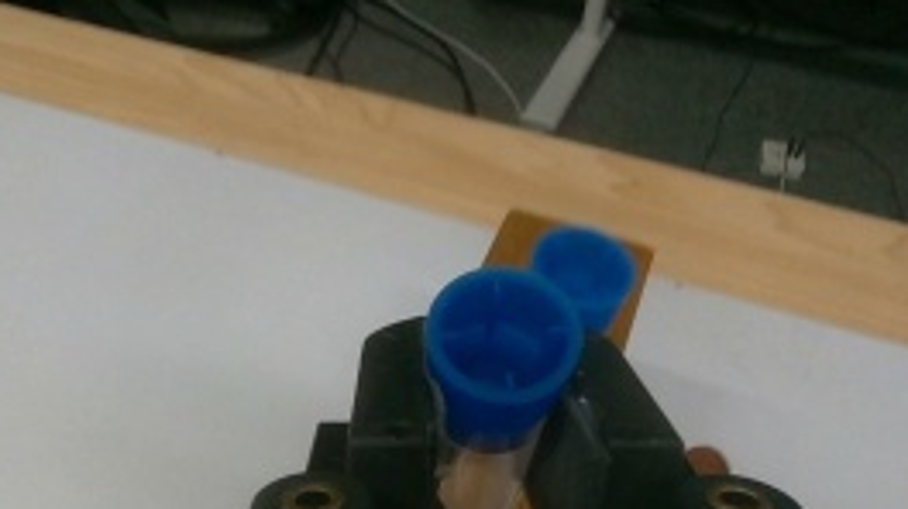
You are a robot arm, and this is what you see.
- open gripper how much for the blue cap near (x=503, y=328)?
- 0.7in
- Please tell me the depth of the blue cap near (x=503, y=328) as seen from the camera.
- 3.5in
